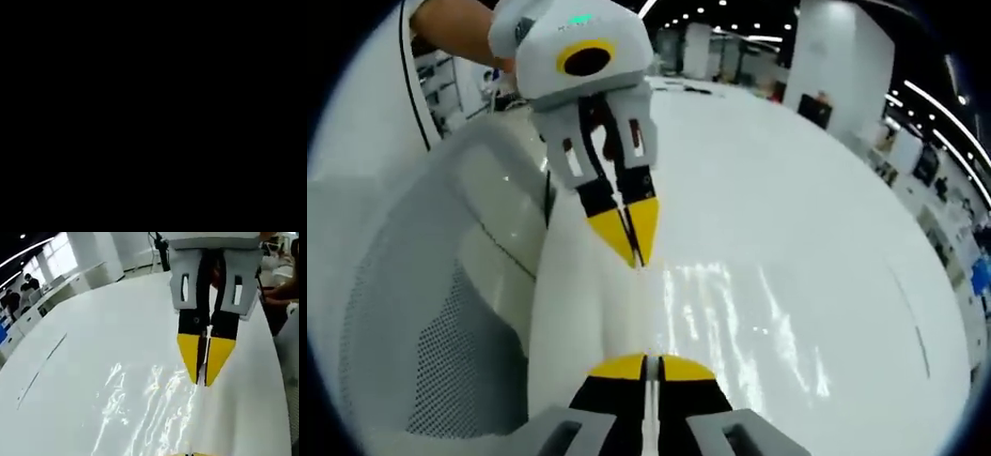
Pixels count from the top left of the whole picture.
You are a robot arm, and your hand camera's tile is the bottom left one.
Operator: Does the white table at (45, 423) fall at a range of less than 20 inches from the camera?
Robot: yes
Operator: Give me the range from the camera to the spot at pixel (196, 404).
Robot: ~8.0 inches
Operator: For the spot at pixel (296, 419) and the spot at pixel (267, 323), which is farther from the camera?
Robot: the spot at pixel (267, 323)
Operator: Kindly provide the distance between the spot at pixel (246, 385) and the white table at (45, 423).
Robot: ~14.6 inches
Operator: Need to know the nearer one: the spot at pixel (118, 270) or the spot at pixel (246, 385).
Robot: the spot at pixel (246, 385)
Operator: Find the distance between the spot at pixel (123, 320) and the camera.
Robot: ~18.1 inches
Operator: How far is the spot at pixel (123, 320) located from the spot at pixel (267, 323)?
Robot: ~14.0 inches
